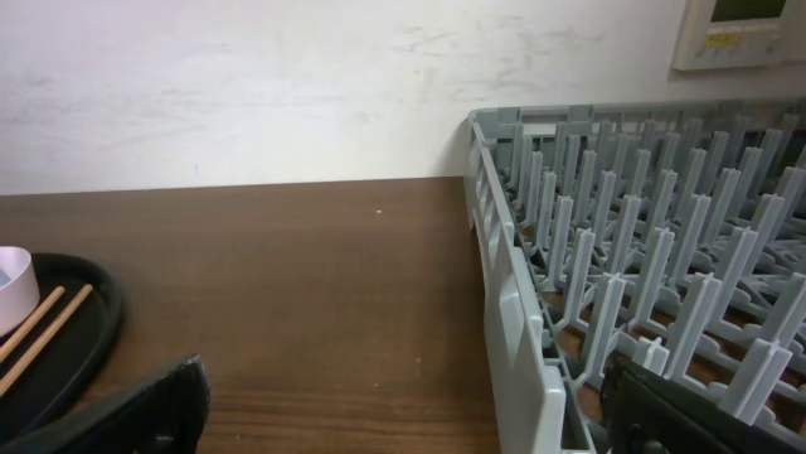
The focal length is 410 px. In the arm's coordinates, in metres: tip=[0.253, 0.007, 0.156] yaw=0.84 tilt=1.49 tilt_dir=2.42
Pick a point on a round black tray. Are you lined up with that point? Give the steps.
Round black tray: at (52, 384)
Spot straight below the gripper: below the image
Gap right in the image ≈ -0.276 m
Gap up in the image ≈ 0.142 m
Image right, in the arm's axes = (cos(yaw), sin(yaw)) = (cos(0.84), sin(0.84)) = (0.667, 0.745)
Image up, in the arm's axes = (-sin(yaw), cos(yaw)) = (-0.745, 0.667)
Move = gap right × image right + gap up × image up = -0.276 × (0.667, 0.745) + 0.142 × (-0.745, 0.667) = (-0.290, -0.111) m
Target = tip + move = (0.253, 0.007) + (-0.290, -0.111) = (-0.037, -0.104) m
Length of the move = √((-0.290)² + (-0.111)²) = 0.311 m
Lined up (within 0.02 m)? 0.311 ≥ 0.02, so no
